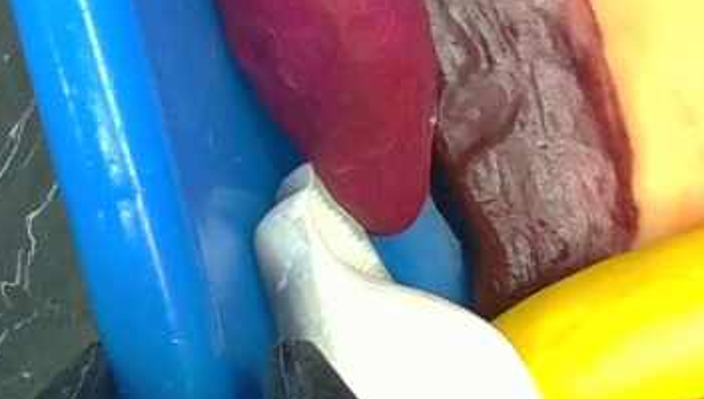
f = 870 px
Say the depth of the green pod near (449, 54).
I can't answer that: there isn't a green pod in the photo.
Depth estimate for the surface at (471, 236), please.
About 216 mm.
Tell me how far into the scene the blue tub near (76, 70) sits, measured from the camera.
About 124 mm.
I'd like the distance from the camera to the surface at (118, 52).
About 125 mm.
